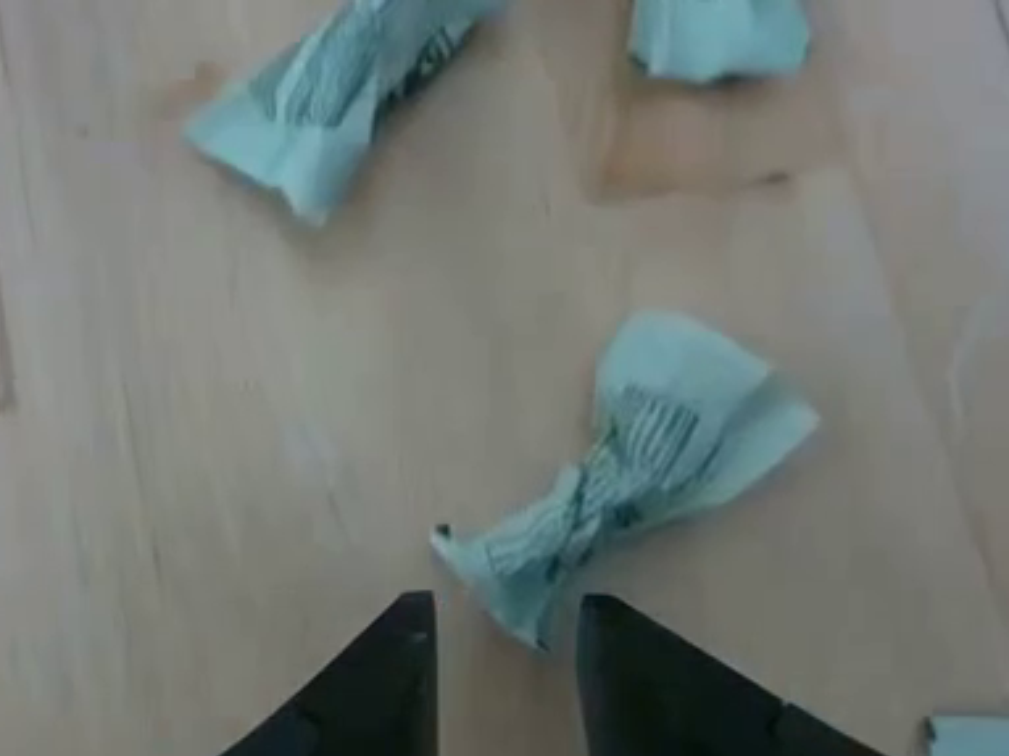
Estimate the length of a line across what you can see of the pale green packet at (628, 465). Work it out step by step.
Real span ≈ 4.8 cm
Opposite edges: (487, 607), (744, 350)
Apparent span = √((744 - 487)² + (607 - 350)²) = 363 px
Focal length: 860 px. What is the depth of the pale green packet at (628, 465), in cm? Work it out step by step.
Depth = focal length · real span / apparent span = 860 · 4.8 / 363 = 11.4 cm
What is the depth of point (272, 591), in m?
0.116
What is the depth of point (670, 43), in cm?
13.1
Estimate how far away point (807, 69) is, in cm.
13.6
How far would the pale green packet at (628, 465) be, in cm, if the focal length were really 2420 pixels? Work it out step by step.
Depth = focal length · real span / apparent span = 2420 · 4.8 / 363 = 32.0 cm
